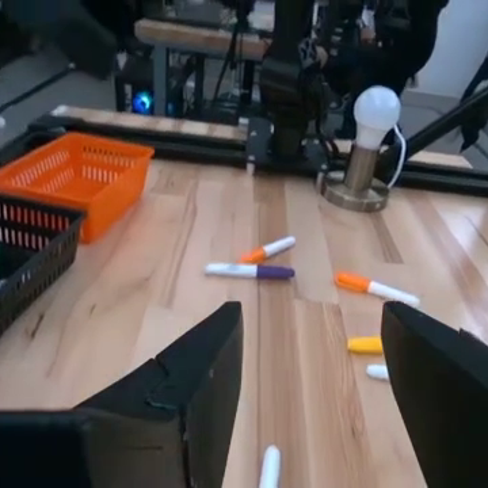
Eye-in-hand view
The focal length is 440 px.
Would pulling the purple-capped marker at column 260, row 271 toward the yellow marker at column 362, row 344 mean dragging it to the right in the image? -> yes
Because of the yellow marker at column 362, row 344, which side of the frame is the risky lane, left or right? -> right
